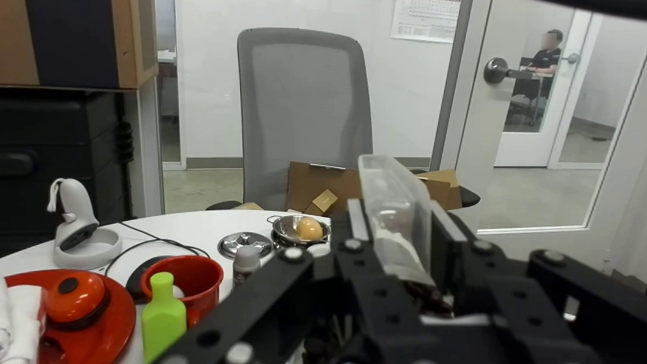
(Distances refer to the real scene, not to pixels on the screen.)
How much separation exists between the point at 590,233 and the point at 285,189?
1982 mm

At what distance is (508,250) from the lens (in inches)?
86.91

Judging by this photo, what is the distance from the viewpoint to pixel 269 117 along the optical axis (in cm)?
117.1

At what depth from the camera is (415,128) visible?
3.11 m

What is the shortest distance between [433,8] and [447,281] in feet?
10.56

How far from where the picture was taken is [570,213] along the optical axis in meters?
2.43

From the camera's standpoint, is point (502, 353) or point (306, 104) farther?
point (306, 104)

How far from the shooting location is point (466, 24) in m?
1.47

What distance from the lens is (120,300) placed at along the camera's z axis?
52.2 cm

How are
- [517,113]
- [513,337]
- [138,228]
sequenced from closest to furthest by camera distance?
[513,337]
[138,228]
[517,113]

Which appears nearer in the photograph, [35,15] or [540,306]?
[540,306]

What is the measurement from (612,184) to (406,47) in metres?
1.60

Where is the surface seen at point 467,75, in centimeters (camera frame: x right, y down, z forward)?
(54.1, -40.1, 152.3)

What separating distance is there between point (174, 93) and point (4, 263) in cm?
231.1

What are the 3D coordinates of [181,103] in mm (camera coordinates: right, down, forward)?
(-976, -539, 2736)

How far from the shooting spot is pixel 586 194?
235.0cm

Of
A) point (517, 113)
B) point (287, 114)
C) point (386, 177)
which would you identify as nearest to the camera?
point (386, 177)

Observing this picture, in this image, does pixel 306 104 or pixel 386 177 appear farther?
pixel 306 104

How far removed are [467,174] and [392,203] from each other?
1602mm

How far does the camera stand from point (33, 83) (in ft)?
2.84

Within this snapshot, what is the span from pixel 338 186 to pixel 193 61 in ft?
6.42

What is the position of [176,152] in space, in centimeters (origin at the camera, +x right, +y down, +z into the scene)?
(-105.4, -21.5, 286.4)

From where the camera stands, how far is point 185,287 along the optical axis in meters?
0.50
